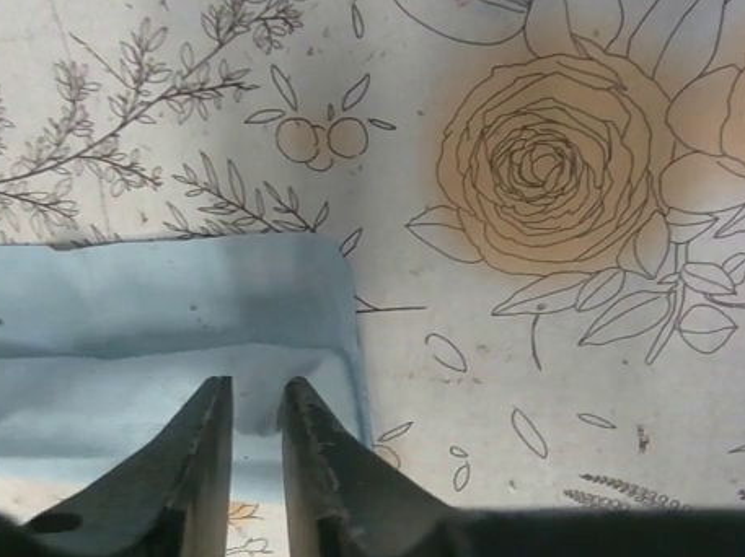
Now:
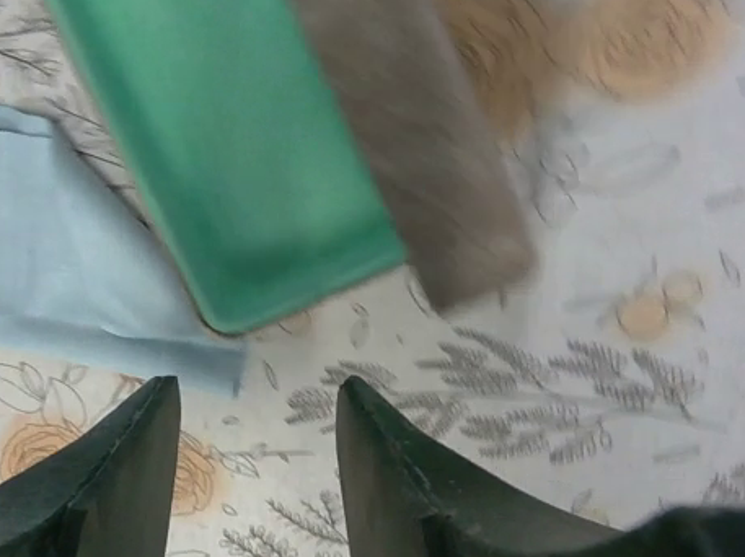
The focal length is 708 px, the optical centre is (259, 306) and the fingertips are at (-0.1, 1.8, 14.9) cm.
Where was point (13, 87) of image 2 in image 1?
[37, 231]
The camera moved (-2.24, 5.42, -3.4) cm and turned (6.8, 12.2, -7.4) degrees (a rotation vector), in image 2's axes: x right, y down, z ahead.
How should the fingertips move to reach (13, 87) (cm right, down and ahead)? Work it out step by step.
Same point in image 1: (37, 231)
Lens distortion: small
Corrected for the turn = (37, 231) rotated by (-6.8, -12.2, 7.4) degrees = (-133, 272)
Shift in y = 272 - 87 = 185 px
Pixels from centre = 272 - 306 = -34 px
Depth = (focal length × move down - pixels from centre × move ahead) / shift = (708 × 5.42 - (-34) × (-3.4)) / 185 = (3837.36 - 115.6) / 185 = 3721.76 / 185 = 20.1 cm
Right of the camera = (x - centre x) × depth / focal length = (13 - 259) × 20.1 / 708 = -7.0 cm
Down from the camera = (y - centre y) × depth / focal length = (87 - 306) × 20.1 / 708 = -6.2 cm
From the fingertips = (right, down, depth) - fingertips = (-7.0, -6.2, 20.1) - (-0.1, 1.8, 14.9) = (-6.9, -8.0, 5.2) cm
Between the fingers? no
